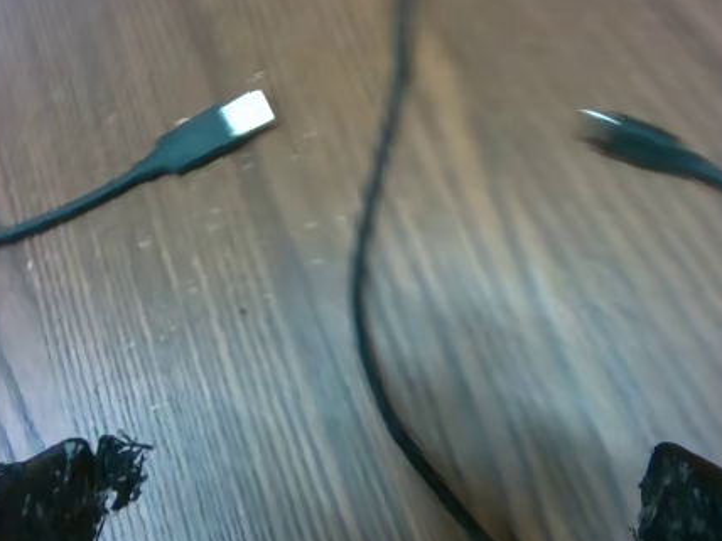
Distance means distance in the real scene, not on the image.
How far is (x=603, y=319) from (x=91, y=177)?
180 millimetres

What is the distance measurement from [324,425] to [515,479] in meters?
0.06

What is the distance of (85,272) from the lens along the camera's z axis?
191 millimetres

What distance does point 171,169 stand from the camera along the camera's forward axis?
0.624 ft

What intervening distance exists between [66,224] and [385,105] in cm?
12.0

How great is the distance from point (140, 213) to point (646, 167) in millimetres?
170

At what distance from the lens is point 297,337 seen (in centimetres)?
17.6

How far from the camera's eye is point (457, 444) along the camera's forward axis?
0.16 metres

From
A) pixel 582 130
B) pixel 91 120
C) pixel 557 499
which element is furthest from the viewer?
pixel 91 120

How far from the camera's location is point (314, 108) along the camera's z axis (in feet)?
0.63

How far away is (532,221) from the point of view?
0.567ft

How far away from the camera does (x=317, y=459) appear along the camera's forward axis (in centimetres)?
16.8

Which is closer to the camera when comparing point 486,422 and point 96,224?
point 486,422

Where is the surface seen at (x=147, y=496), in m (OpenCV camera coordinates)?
(-0.067, 0.071, 0.173)

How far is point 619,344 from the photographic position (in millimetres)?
162

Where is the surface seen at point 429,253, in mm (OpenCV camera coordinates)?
(22, -5, 175)

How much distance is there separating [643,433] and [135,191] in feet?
0.60

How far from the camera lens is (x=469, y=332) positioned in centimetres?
16.9

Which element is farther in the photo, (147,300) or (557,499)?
(147,300)

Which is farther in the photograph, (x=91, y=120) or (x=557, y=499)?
(x=91, y=120)

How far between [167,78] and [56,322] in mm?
95

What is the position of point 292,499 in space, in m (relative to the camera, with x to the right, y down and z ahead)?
(-0.021, 0.070, 0.167)

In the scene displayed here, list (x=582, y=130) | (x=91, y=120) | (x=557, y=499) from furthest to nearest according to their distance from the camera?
(x=91, y=120), (x=582, y=130), (x=557, y=499)
